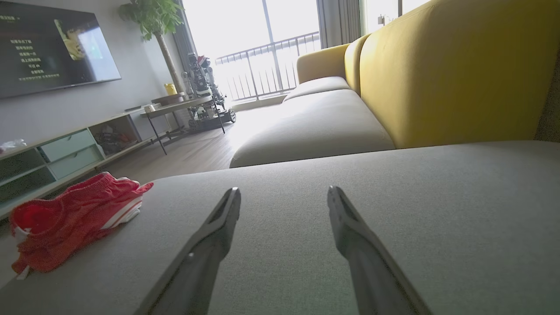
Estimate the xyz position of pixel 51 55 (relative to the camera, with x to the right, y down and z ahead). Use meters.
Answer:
(-2.195, -1.149, 1.939)

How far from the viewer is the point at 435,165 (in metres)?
0.386

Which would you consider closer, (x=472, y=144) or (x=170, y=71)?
(x=472, y=144)

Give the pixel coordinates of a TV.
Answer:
(53,48)

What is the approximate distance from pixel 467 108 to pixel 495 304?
52.6 centimetres

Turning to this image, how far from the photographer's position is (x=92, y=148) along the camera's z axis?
202.1 centimetres

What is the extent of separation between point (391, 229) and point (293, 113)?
918 mm

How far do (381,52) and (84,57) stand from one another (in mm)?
3003

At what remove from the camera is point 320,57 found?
269.3 cm

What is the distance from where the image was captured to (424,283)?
20.8 centimetres

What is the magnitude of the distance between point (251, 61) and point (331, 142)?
12.653 ft

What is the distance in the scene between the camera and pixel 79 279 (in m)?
0.324

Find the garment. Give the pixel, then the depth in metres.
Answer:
(70,217), 0.376 metres

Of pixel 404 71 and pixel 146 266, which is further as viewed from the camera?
pixel 404 71

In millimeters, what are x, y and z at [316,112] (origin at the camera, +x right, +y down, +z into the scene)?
(172, -291, 1007)

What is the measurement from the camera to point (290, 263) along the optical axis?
0.261 metres

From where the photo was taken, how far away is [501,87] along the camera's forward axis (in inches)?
19.00

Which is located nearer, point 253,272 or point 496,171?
point 253,272

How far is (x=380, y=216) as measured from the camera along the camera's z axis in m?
0.293
